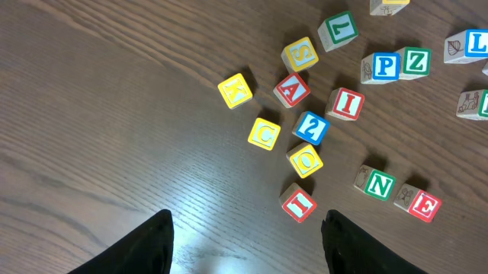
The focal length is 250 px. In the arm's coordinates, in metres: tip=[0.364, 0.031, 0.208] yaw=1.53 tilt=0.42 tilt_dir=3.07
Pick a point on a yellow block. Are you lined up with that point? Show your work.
Yellow block: pixel (234, 90)
Where the gripper would land: (242, 157)
Gap right in the image ≈ -0.009 m
Gap up in the image ≈ 0.080 m
Image right, in the arm's axes = (cos(yaw), sin(yaw)) = (cos(1.53), sin(1.53)) = (0.041, 0.999)
Image up, in the arm's axes = (-sin(yaw), cos(yaw)) = (-0.999, 0.041)
Move = gap right · image right + gap up · image up = -0.009 · (0.041, 0.999) + 0.080 · (-0.999, 0.041) = (-0.080, -0.006) m
Target = tip + move = (0.364, 0.031) + (-0.080, -0.006) = (0.284, 0.025) m
Length of the move = √((-0.080)² + (-0.006)²) = 0.080 m
Lined up (within 0.02 m)? 0.080 ≥ 0.02, so no
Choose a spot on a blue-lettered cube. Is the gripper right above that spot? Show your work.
Blue-lettered cube: pixel (313, 125)
Where the gripper would land: (242, 157)
Gap right in the image ≈ 0.078 m
Gap up in the image ≈ 0.040 m
Image right, in the arm's axes = (cos(yaw), sin(yaw)) = (cos(1.53), sin(1.53)) = (0.041, 0.999)
Image up, in the arm's axes = (-sin(yaw), cos(yaw)) = (-0.999, 0.041)
Move = gap right · image right + gap up · image up = 0.078 · (0.041, 0.999) + 0.040 · (-0.999, 0.041) = (-0.037, 0.080) m
Target = tip + move = (0.364, 0.031) + (-0.037, 0.080) = (0.327, 0.111) m
Length of the move = √((-0.037)² + 0.080²) = 0.088 m
Lined up (within 0.02 m)? 0.088 ≥ 0.02, so no
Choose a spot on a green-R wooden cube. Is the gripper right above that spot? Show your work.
Green-R wooden cube: pixel (415, 55)
Where the gripper would land: (242, 157)
Gap right in the image ≈ 0.190 m
Gap up in the image ≈ 0.118 m
Image right, in the arm's axes = (cos(yaw), sin(yaw)) = (cos(1.53), sin(1.53)) = (0.041, 0.999)
Image up, in the arm's axes = (-sin(yaw), cos(yaw)) = (-0.999, 0.041)
Move = gap right · image right + gap up · image up = 0.190 · (0.041, 0.999) + 0.118 · (-0.999, 0.041) = (-0.110, 0.195) m
Target = tip + move = (0.364, 0.031) + (-0.110, 0.195) = (0.254, 0.226) m
Length of the move = √((-0.110)² + 0.195²) = 0.224 m
Lined up (within 0.02 m)? 0.224 ≥ 0.02, so no
